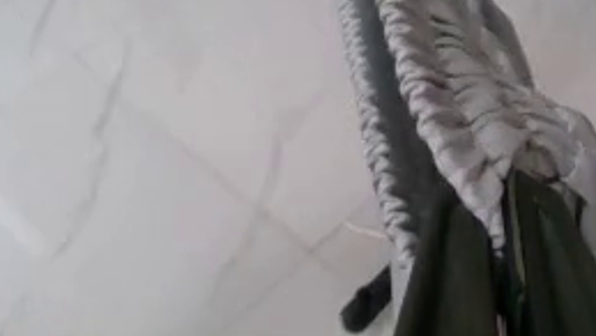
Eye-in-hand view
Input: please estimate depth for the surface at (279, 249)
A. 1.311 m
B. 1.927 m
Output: A
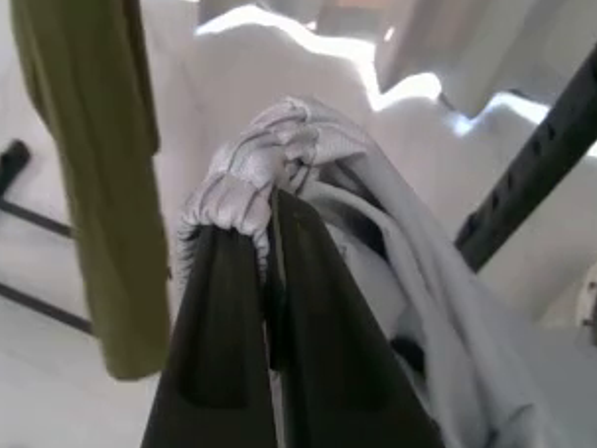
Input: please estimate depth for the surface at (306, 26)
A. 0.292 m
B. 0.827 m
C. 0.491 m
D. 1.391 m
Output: D
